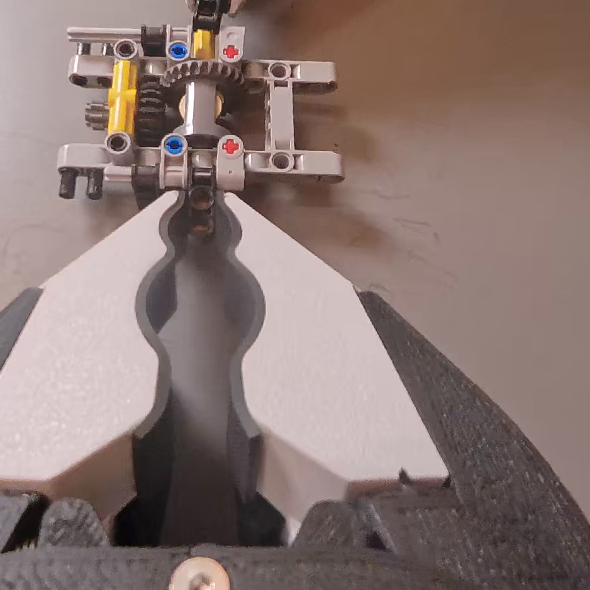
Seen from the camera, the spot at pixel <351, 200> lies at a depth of 17.6 cm.
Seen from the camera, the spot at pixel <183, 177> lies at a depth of 13.8 cm.
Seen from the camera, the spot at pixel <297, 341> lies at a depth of 8.7 cm.
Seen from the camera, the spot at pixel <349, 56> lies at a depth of 19.2 cm.
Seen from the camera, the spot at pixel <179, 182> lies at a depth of 13.9 cm.
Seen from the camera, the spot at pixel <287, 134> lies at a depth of 15.4 cm.
